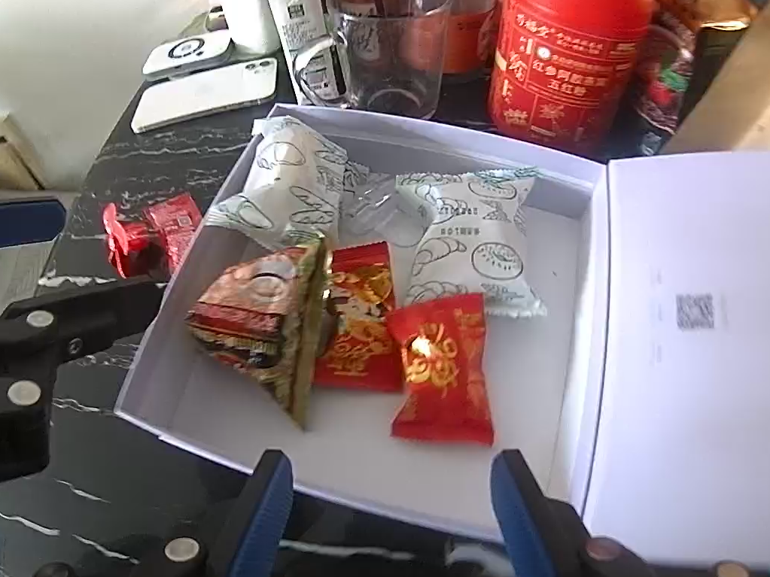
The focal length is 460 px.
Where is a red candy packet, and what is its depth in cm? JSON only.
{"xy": [442, 365], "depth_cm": 22.5}
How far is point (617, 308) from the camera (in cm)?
20.6
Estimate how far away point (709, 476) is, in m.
0.15
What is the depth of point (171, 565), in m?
0.07
